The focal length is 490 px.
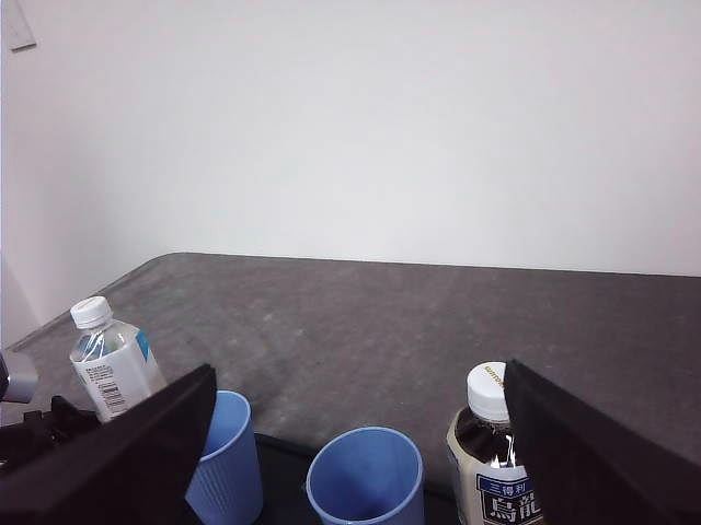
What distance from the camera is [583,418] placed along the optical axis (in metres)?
0.091

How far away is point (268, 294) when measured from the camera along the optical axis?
83.9cm

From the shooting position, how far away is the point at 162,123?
924mm

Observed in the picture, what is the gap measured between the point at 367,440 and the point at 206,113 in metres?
0.690

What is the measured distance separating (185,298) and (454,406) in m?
0.544

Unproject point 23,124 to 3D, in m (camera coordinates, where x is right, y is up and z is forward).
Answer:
(-0.728, 0.297, 1.073)

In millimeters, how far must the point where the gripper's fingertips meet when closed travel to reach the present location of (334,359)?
535

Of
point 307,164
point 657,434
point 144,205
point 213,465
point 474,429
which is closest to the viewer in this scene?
point 474,429

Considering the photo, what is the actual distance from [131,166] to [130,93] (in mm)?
152

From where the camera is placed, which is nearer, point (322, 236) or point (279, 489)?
point (279, 489)

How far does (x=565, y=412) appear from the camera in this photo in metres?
0.093

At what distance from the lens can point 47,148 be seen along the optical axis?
1076mm

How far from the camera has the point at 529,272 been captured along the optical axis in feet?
2.480

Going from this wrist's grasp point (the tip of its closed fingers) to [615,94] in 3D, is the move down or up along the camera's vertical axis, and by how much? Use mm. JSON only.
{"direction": "up", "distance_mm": 234}

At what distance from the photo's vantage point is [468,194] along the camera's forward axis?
0.748m

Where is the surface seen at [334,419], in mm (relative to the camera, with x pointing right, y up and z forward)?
(-28, -177, 550)

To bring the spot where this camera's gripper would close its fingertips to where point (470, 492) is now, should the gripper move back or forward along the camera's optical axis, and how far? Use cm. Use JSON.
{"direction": "forward", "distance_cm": 15.5}

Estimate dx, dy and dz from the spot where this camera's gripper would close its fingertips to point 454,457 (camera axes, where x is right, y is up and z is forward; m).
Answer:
(0.053, -0.083, 0.161)

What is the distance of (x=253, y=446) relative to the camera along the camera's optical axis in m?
0.435

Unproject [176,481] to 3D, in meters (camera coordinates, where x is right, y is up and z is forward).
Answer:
(-0.037, -0.045, 0.101)

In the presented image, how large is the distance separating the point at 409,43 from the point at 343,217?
11.92 inches

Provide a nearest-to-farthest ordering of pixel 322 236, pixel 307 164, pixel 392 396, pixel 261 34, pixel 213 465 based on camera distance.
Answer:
pixel 213 465 < pixel 392 396 < pixel 261 34 < pixel 307 164 < pixel 322 236

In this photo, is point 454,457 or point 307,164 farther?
point 307,164

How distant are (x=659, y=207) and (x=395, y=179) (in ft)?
1.203

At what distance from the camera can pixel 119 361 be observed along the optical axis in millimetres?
438

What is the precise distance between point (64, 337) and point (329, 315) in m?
0.454

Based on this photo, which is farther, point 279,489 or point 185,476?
point 279,489
